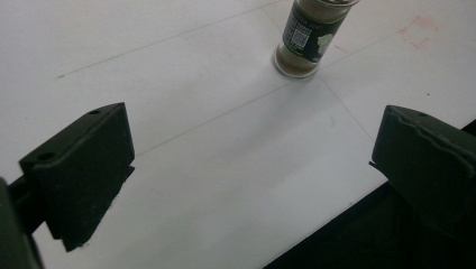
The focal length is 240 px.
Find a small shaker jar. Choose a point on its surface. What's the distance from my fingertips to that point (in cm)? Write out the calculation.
Where the fingertips would meet: pixel (248, 124), depth ≈ 10.8 cm
Small shaker jar: pixel (316, 15), depth ≈ 15.8 cm
Forward = object depth − fingertip depth = 15.8 − 10.8 = 5.0 cm
Right of the fingertips ≈ 4.6 cm
Down from the fingertips ≈ -7.3 cm
Straight-line distance = √(forward² + right² + down²) = √(5.0² + 4.6² + (-7.3)²) = 10.0 cm
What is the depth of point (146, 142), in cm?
17.6
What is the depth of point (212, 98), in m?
0.197
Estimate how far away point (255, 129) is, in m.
0.189
